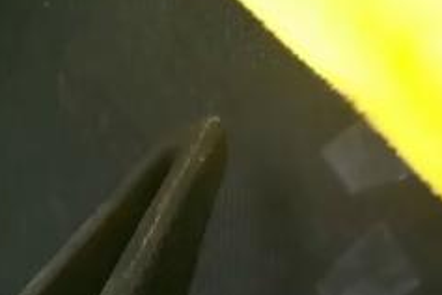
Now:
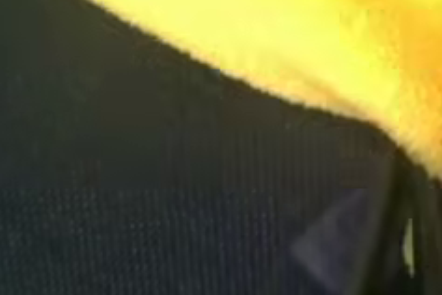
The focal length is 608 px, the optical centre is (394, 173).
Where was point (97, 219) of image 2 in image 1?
[172, 111]
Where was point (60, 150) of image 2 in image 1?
[150, 52]
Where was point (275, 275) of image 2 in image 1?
[305, 172]
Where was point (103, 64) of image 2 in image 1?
out of view
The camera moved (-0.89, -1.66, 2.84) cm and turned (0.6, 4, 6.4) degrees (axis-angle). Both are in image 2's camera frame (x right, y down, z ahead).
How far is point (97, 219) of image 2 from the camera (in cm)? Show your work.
In image 1: (172, 111)
Lens distortion: small
Corrected for the turn = (172, 111) rotated by (-0.6, -4, -6.4) degrees = (117, 144)
Shift in y = 144 - 219 = -75 px
Pixels from centre = 144 - 173 = -29 px
Depth = (focal length * move down - pixels from centre * move ahead) / shift = (608 * (-1.66) - (-29) * 2.84) / (-75) = (-1009.28 - (-82.36)) / (-75) = -926.92 / (-75) = 12.4 cm
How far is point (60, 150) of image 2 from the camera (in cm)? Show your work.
In image 1: (150, 52)
Lens distortion: small
Corrected for the turn = (150, 52) rotated by (-0.6, -4, -6.4) degrees = (88, 86)
Shift in y = 86 - 150 = -64 px
Pixels from centre = 86 - 173 = -87 px
Depth = (focal length * move down - pixels from centre * move ahead) / shift = (608 * (-1.66) - (-87) * 2.84) / (-64) = (-1009.28 - (-247.08)) / (-64) = -762.2 / (-64) = 11.9 cm
